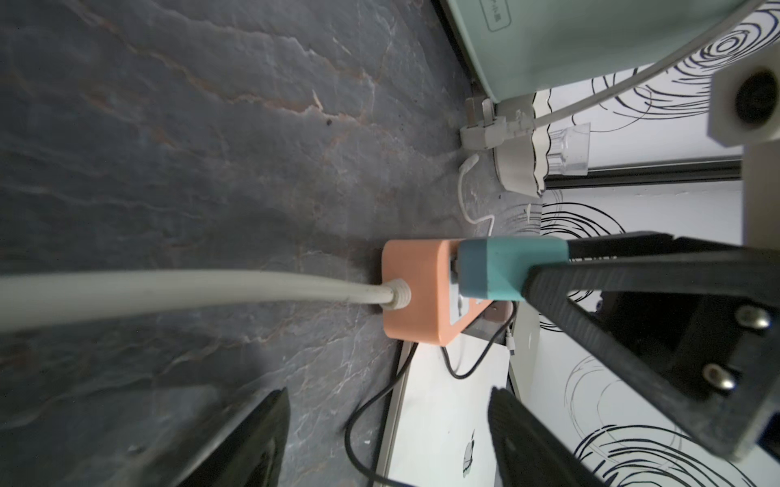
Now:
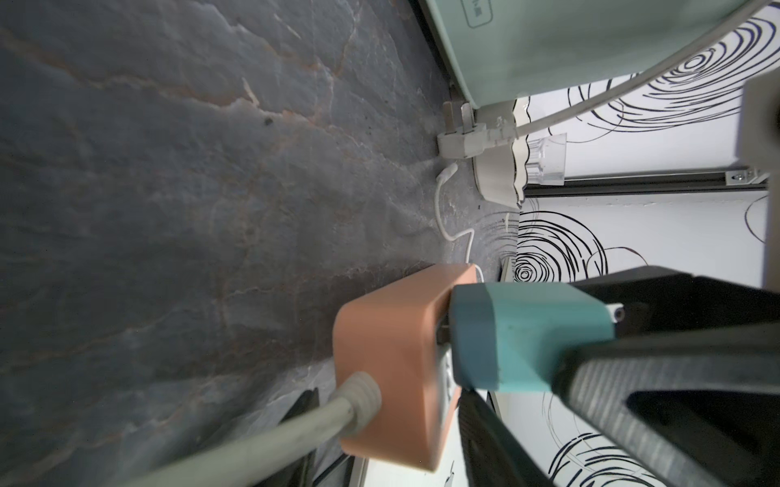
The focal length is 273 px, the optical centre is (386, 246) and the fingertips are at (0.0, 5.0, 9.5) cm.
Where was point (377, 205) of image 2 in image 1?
[408, 191]
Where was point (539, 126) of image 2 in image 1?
[556, 116]
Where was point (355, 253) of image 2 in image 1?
[390, 231]
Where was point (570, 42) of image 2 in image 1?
[584, 38]
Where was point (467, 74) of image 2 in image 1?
[488, 72]
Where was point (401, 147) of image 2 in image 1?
[428, 140]
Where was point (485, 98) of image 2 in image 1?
[505, 93]
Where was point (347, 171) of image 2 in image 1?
[385, 161]
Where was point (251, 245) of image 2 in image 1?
[317, 218]
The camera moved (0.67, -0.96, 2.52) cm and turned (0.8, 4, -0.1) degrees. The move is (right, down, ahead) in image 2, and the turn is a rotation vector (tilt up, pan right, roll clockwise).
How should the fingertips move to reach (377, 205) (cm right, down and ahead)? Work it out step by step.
Match in image 1: (408, 191)
Lens distortion: small
With the camera's turn undone = (408, 191) rotated by (-0.8, -4, 0.1) degrees = (389, 195)
Disparity in x = 389 - 377 = 12 px
Pixels from centre = 389 - 386 = 3 px
Depth = (focal length * move right - pixels from centre * move ahead) / disparity = (273 * 0.67 - 3 * 2.52) / 12 = (182.91 - 7.56) / 12 = 175.35 / 12 = 14.6 cm
Right of the camera ~ -0.5 cm
Down from the camera ~ -2.0 cm
Offset = (right, down, depth) - fingertips = (-0.5, -2.0, 14.6) - (0.0, 5.0, 9.5) = (-0.5, -7.0, 5.1) cm
Is that point where the fingertips would close? no
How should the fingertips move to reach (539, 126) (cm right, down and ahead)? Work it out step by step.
Match in image 1: (556, 116)
Lens distortion: small
With the camera's turn undone = (556, 116) rotated by (-0.8, -4, 0.1) degrees = (530, 126)
Disparity in x = 530 - 539 = -9 px, too small to triangulate
Depth by eye ~ 18.3 cm
Right of the camera ~ 10.3 cm
Down from the camera ~ -7.6 cm
Offset = (right, down, depth) - fingertips = (10.3, -7.6, 18.3) - (0.0, 5.0, 9.5) = (10.3, -12.6, 8.8) cm
Is that point where the fingertips would close? no
